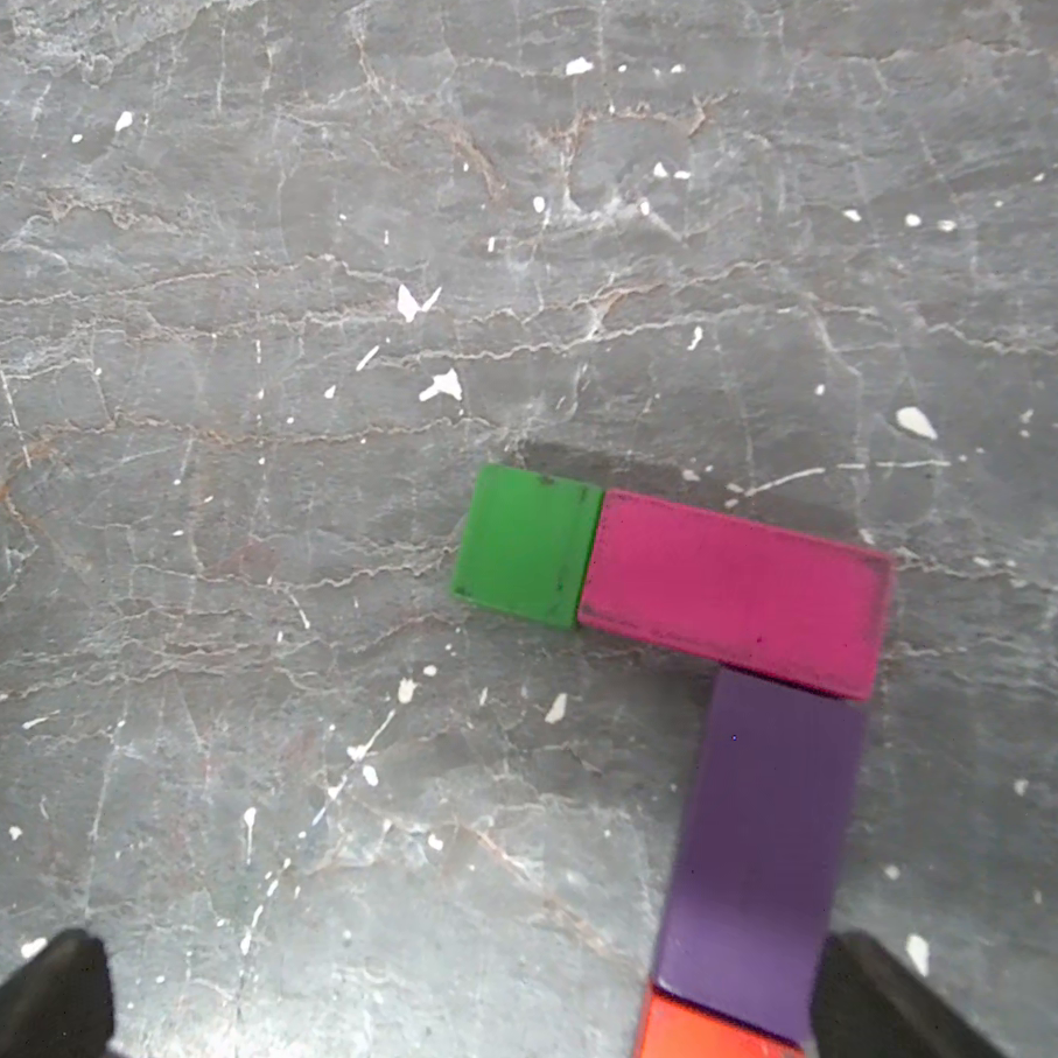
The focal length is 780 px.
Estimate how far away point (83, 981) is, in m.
0.089
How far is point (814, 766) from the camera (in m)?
0.156
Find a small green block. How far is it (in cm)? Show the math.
Location: (526, 542)
Opposite edges: (511, 613), (542, 475)
Apparent size = sqrt((542 - 511)^2 + (613 - 475)^2) = 141 px
Physical size ≈ 3.0 cm
Depth = focal length * physical size / apparent size = 780 * 3.0 / 141 = 16.6 cm
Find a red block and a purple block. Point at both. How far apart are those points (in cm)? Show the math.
Red block: pixel (759, 596), depth ≈ 16.4 cm
Purple block: pixel (783, 742), depth ≈ 15.8 cm
Offset in the image plane ≈ 2.7 cm
Depth offset = 16.4 - 15.8 = 0.6 cm
Distance = sqrt(offset in the image plane^2 + depth offset^2) = sqrt(2.7^2 + 0.6^2) = 2.8 cm
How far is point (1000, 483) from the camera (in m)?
0.172
